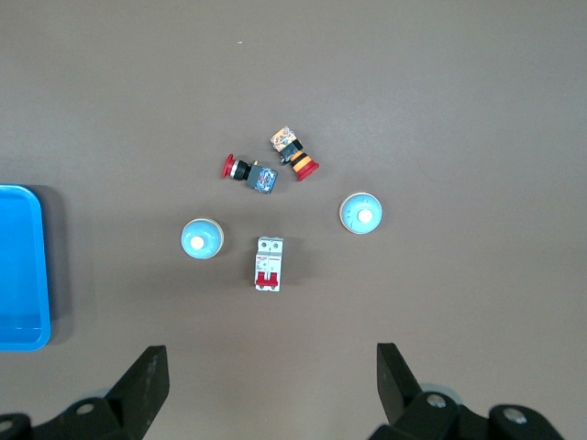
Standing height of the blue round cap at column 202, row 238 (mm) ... 43
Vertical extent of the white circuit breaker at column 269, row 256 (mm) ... 67
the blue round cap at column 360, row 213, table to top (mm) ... 41
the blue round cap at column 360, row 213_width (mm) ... 61
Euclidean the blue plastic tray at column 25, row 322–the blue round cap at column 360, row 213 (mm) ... 569
